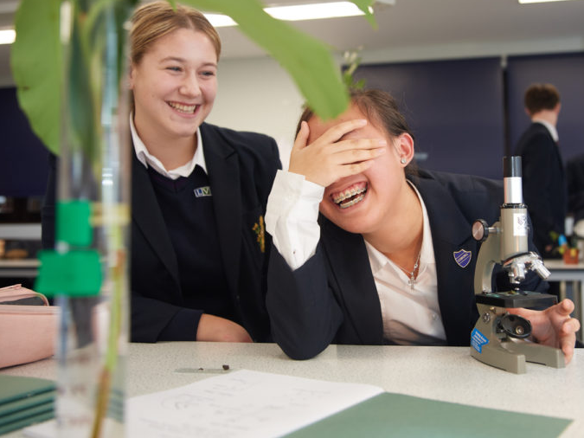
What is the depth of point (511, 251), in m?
1.112
